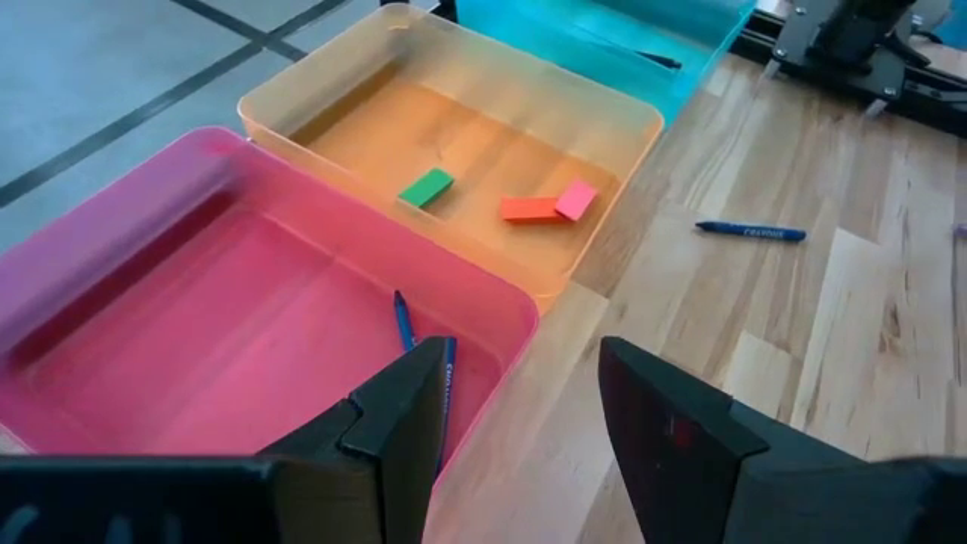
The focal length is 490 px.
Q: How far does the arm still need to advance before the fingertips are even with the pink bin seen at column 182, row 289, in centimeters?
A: About 19.9 cm
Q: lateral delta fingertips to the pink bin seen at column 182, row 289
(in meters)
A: Left 0.210 m
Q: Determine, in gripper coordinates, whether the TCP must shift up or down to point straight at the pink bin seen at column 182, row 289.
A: Down
